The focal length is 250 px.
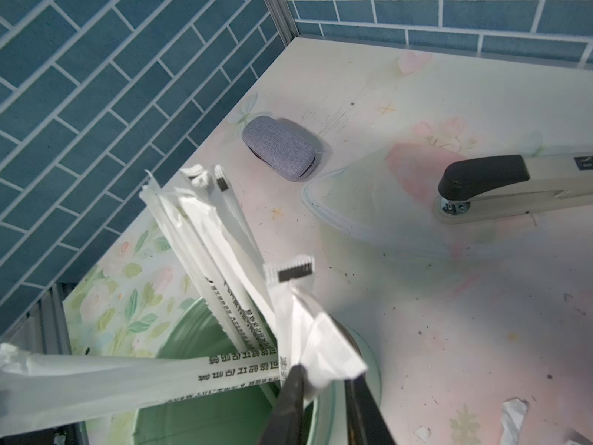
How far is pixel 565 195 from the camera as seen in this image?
0.207 metres

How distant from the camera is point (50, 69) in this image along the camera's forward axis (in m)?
0.424

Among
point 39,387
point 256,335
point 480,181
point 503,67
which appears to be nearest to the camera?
point 39,387

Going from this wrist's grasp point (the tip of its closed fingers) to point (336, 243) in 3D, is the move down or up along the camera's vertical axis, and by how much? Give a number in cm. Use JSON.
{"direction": "up", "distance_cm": 2.9}

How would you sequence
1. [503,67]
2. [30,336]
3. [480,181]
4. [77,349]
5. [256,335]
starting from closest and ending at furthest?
[256,335] → [480,181] → [503,67] → [77,349] → [30,336]

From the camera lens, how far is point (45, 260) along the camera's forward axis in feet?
1.711

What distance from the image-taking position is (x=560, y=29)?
0.282 m

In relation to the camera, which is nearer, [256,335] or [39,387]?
[39,387]

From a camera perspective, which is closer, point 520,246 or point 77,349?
point 520,246

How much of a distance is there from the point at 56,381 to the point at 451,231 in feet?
1.002

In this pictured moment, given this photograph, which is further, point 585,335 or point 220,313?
point 585,335

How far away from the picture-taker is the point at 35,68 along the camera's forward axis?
0.416m

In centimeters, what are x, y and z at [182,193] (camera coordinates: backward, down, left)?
(-9.9, -1.0, 4.3)

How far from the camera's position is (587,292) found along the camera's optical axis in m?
0.184

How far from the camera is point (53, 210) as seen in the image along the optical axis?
19.54 inches

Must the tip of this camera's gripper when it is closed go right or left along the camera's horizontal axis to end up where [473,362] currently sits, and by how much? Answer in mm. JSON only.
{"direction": "right", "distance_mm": 143}

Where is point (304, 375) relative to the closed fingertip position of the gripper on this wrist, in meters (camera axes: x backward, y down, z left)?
(0.009, -0.005, 0.006)

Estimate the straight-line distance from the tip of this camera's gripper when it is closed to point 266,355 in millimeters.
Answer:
91

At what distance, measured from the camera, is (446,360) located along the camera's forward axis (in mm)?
207

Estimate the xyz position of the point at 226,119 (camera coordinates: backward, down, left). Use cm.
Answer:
(-54.8, -20.0, 14.4)

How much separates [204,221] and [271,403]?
0.179 meters

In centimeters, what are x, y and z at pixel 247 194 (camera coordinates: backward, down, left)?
(-41.7, -4.2, 7.7)

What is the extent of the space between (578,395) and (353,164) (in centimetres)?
29.8

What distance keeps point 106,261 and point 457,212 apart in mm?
595

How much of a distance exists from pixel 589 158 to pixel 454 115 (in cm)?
15.0

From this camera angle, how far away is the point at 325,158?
1.239 ft

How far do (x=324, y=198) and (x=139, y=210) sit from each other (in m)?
0.457
